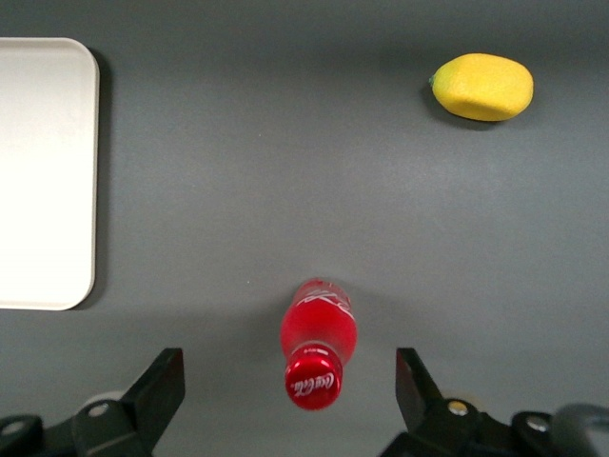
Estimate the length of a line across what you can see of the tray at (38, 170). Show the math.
True span ≈ 27.1 cm
Opposite edges: (49, 38), (49, 309)
Apparent span = 309 - 38 = 271 px
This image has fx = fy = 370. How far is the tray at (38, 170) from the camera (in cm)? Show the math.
Depth = focal length · true span / apparent span = 370 · 27.1 / 271 = 37.0 cm
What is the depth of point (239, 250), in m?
0.36
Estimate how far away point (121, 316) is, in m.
0.36
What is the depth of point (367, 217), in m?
0.35
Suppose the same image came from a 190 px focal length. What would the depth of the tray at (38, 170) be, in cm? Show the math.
Depth = focal length · true span / apparent span = 190 · 27.1 / 271 = 19.0 cm
